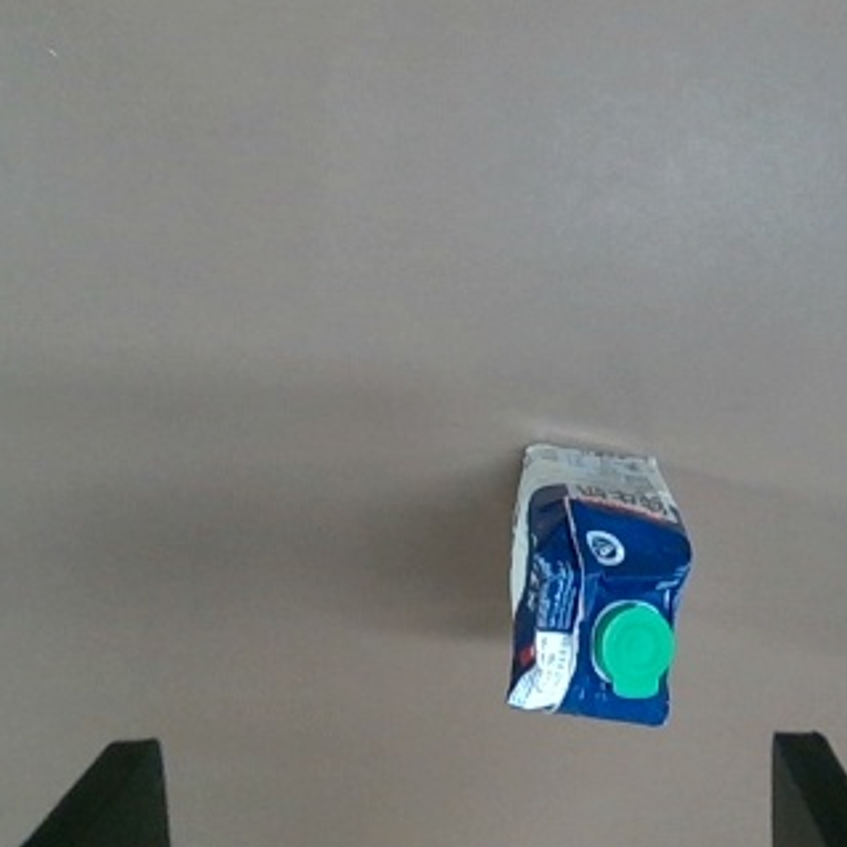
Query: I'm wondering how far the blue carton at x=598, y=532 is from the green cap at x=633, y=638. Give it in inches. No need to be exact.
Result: I'd say 2 in.
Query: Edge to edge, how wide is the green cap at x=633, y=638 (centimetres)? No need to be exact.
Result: Somewhere near 3 cm.
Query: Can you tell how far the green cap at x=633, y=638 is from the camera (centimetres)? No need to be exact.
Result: Roughly 40 cm from the viewpoint.
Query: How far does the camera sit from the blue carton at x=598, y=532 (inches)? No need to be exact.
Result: It's 17 in away.
